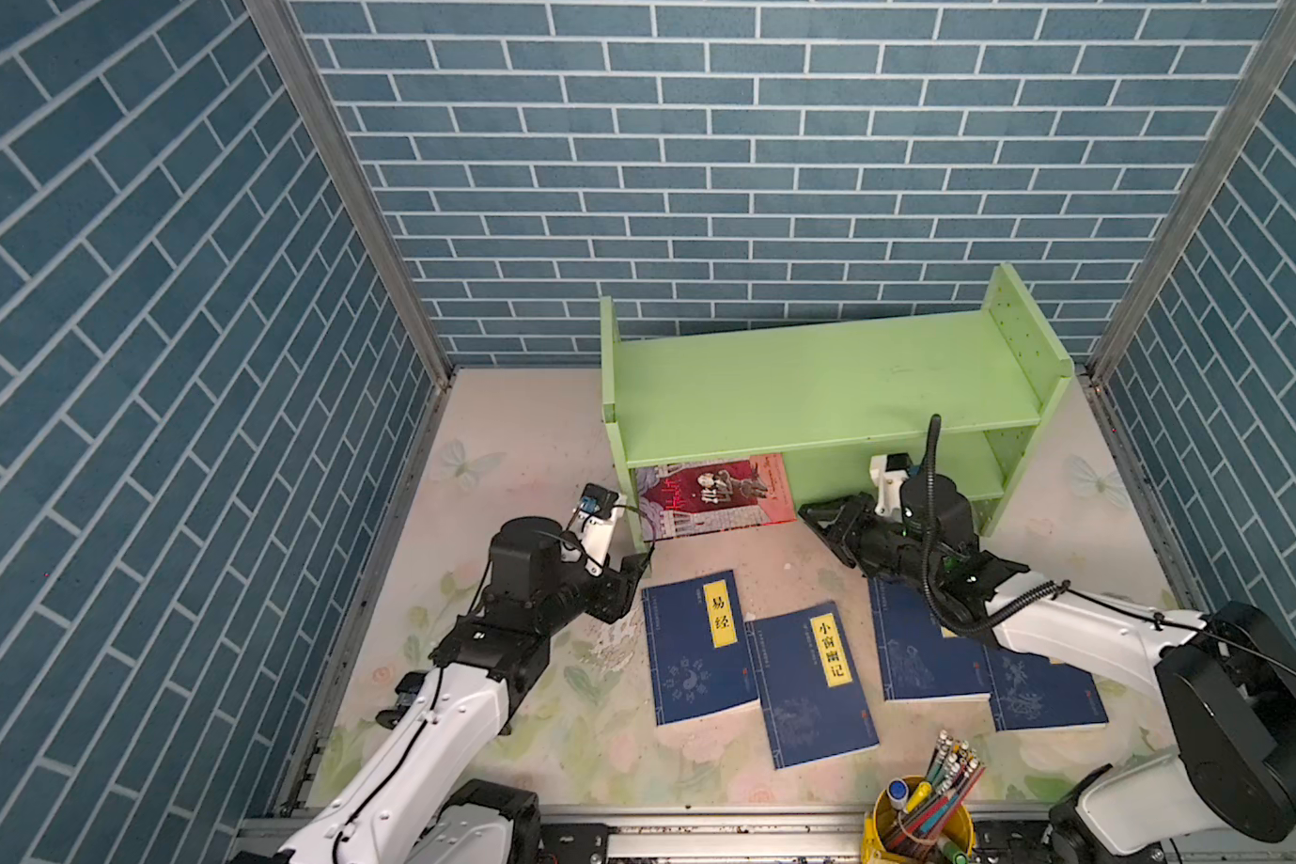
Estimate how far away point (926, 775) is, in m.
0.692
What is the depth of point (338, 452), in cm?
97.4
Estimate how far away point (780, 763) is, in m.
0.814
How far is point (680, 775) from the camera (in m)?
0.816
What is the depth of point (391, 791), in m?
0.468
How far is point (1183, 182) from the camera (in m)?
1.013
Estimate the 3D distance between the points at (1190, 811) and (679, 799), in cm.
51.7
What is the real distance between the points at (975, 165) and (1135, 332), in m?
0.448
